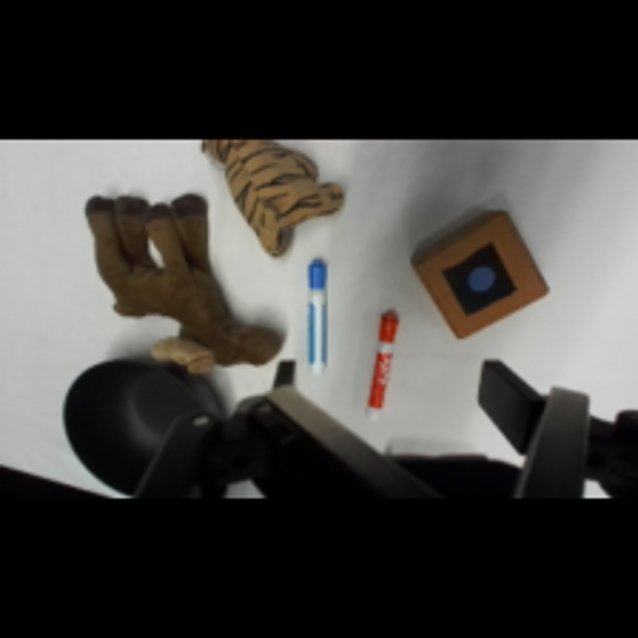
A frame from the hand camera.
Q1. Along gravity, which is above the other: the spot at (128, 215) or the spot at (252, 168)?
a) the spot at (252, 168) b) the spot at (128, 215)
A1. a

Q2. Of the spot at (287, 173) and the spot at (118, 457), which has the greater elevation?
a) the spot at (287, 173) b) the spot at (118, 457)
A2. a

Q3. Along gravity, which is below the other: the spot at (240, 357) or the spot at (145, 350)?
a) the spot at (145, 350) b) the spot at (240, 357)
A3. a

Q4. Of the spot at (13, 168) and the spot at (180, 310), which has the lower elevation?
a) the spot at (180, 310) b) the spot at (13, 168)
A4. b

